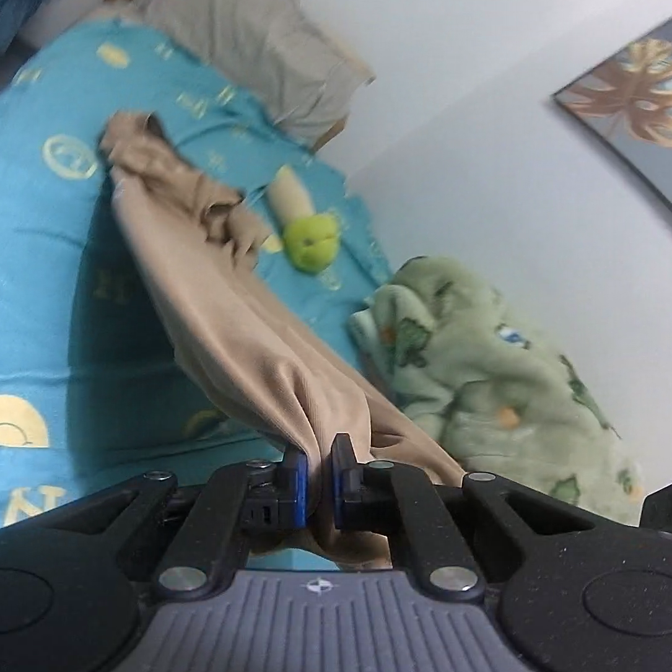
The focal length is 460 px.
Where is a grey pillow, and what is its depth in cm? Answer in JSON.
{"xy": [220, 4], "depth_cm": 95.2}
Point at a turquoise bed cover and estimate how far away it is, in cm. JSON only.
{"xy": [10, 378], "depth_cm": 34.2}
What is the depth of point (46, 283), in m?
0.426
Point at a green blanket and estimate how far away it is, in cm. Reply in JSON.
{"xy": [475, 376], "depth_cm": 71.4}
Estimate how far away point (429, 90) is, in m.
1.455
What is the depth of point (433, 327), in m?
0.804
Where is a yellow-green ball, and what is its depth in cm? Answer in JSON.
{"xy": [309, 238], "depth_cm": 88.0}
